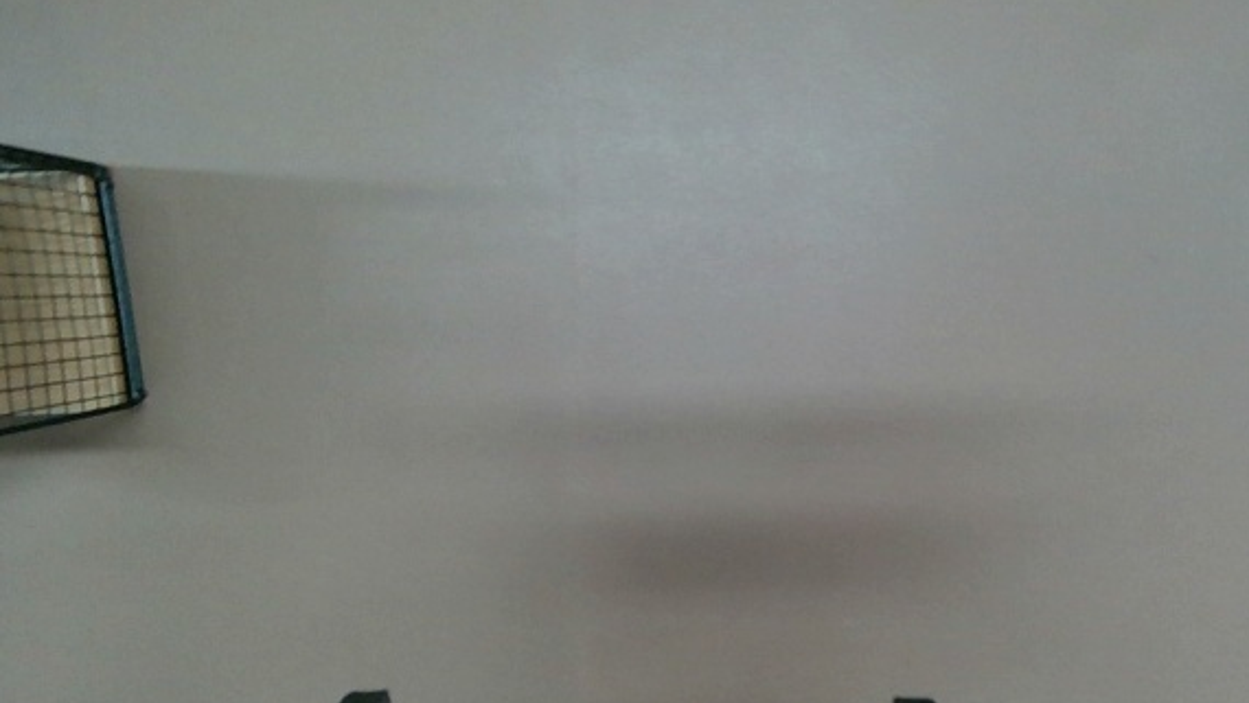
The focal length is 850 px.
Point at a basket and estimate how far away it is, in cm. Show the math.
Position in the image: (66, 287)
Endpoints: (72, 158), (72, 419)
Size in pixels = 419 - 158 = 261 px
Real size: about 16.0 cm
Depth = focal length * real size / size in pixels = 850 * 16.0 / 261 = 52.1 cm
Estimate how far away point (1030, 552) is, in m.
0.579
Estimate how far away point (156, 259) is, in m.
0.556
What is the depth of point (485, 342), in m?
0.562
